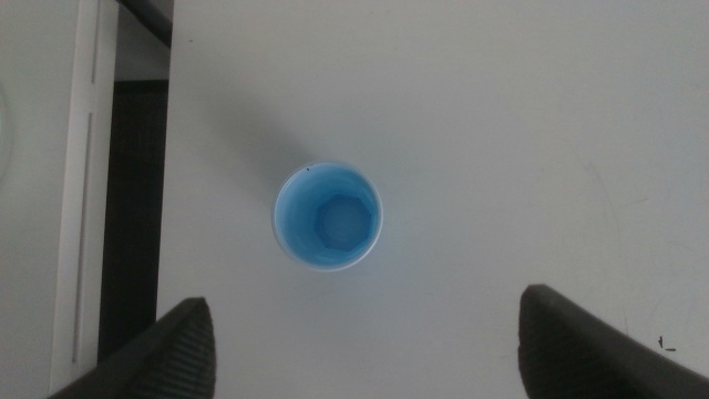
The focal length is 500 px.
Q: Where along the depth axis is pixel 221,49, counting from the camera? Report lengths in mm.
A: Close to 426 mm.
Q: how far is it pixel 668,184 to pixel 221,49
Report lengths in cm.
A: Just about 36.6 cm.
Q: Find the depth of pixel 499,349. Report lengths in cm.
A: Roughly 36.7 cm from the viewpoint.
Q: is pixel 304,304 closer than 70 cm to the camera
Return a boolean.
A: true
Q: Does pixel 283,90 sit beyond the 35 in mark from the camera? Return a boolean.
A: false
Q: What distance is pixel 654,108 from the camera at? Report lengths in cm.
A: 37.6 cm, roughly.
